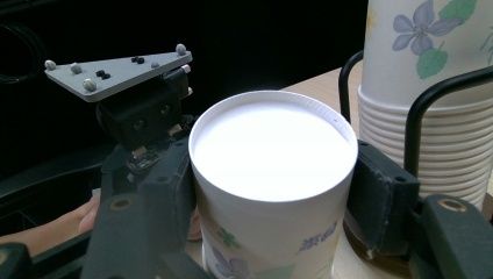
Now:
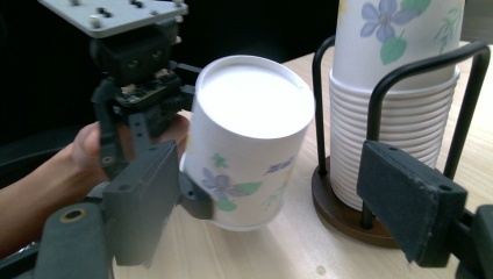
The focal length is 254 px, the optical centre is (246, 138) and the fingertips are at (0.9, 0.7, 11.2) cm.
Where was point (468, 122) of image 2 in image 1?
out of view
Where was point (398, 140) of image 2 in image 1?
[442, 160]
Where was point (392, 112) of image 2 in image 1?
[434, 130]
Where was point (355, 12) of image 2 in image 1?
[385, 25]
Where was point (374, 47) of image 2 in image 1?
[410, 60]
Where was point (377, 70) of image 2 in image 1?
[414, 85]
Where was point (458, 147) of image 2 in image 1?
out of view
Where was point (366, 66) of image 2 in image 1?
[401, 81]
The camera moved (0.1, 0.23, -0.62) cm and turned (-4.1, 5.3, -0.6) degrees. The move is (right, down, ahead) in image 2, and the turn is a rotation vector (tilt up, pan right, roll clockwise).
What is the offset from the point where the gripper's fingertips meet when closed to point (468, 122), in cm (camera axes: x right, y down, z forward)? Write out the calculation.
In image 1: out of view, so can't triangulate
Depth by eye ≈ 15.3 cm
Right of the camera = (x − centre x) × depth / focal length = (468 − 246) × 15.3 / 254 = 13.4 cm
Down from the camera = (y − centre y) × depth / focal length = (122 − 138) × 15.3 / 254 = -1.0 cm
From the fingertips = (right, down, depth) − fingertips = (13.4, -1.0, 15.3) − (0.9, 0.7, 11.2) = (12.5, -1.7, 4.1) cm
If I closed now, would that point be between the fingertips? no
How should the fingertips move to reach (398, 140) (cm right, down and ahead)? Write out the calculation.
In image 1: (442, 160)
Lens distortion: small
Corrected for the turn = (442, 160) rotated by (4.1, -5.3, 0.6) degrees = (406, 143)
Shift in x = 406 − 398 = 8 px, too small to triangulate
Depth by eye ≈ 15.1 cm
Right of the camera = (x − centre x) × depth / focal length = (398 − 246) × 15.1 / 254 = 9.0 cm
Down from the camera = (y − centre y) × depth / focal length = (140 − 138) × 15.1 / 254 = 0.1 cm
From the fingertips = (right, down, depth) − fingertips = (9.0, 0.1, 15.1) − (0.9, 0.7, 11.2) = (8.1, -0.6, 3.9) cm
If I closed now, would that point be between the fingertips? no
